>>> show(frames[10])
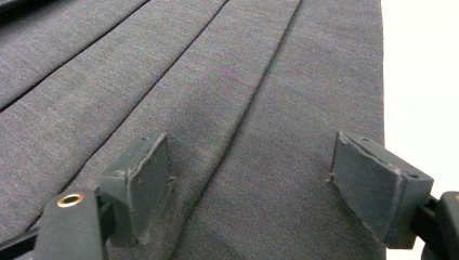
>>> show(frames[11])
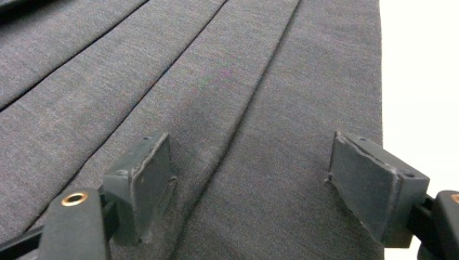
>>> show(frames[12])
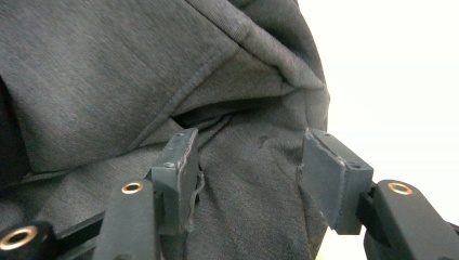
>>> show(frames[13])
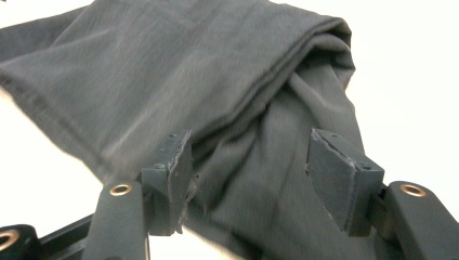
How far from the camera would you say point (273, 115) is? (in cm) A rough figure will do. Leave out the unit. 18
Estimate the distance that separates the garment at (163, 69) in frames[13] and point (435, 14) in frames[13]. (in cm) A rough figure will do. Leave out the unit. 29
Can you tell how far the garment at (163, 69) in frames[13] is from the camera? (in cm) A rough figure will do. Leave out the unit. 19
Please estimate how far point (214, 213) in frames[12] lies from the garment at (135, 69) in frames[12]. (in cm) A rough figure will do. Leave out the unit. 8
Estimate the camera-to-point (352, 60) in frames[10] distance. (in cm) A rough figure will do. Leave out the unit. 13
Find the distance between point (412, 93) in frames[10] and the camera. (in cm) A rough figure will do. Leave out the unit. 12
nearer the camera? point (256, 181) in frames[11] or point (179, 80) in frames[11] point (256, 181) in frames[11]
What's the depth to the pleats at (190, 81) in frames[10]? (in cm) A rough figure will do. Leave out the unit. 13
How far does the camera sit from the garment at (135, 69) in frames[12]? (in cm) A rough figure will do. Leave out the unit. 13
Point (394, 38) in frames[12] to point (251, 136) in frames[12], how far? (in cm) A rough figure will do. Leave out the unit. 15
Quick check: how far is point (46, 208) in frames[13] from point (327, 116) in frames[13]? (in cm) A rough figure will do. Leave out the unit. 22
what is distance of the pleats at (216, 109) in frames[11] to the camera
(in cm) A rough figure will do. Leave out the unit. 12
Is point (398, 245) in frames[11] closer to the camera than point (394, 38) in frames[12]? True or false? True
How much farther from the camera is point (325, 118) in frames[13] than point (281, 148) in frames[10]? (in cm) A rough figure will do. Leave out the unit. 6
